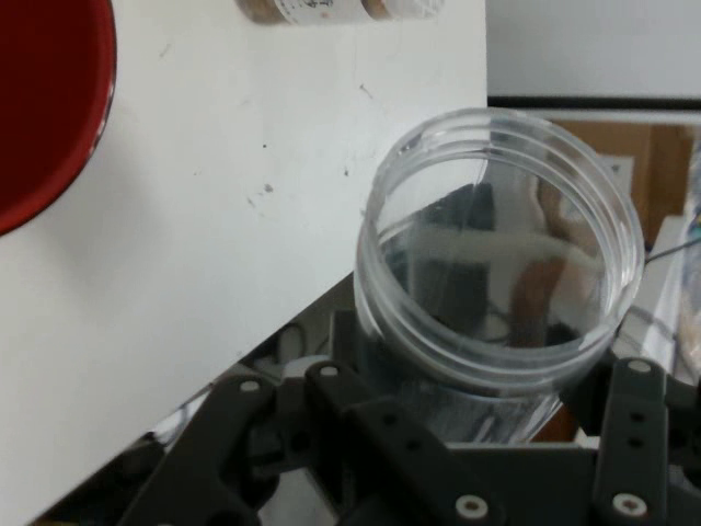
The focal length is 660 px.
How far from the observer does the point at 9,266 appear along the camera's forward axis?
1.027 ft

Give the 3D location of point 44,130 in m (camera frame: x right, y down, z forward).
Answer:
(-0.124, -0.053, 0.270)

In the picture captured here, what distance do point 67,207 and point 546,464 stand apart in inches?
11.31

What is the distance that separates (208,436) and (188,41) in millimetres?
315

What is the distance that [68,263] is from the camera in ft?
1.109

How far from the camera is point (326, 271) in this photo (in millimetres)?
534

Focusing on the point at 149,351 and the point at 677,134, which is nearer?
the point at 149,351

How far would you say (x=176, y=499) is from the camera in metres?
0.101

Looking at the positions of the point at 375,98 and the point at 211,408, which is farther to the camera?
the point at 375,98

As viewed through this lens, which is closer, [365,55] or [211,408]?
[211,408]

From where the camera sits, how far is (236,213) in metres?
0.434

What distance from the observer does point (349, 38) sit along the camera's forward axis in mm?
515

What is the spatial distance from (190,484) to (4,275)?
0.250 m

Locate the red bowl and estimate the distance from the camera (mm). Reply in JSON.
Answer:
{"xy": [44, 109], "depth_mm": 273}

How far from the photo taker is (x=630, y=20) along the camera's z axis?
32.65 inches

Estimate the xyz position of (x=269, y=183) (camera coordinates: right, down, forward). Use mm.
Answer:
(-56, -55, 459)

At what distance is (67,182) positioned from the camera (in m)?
0.263

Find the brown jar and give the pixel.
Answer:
[329,10]

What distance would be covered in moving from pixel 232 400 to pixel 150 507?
0.036 metres
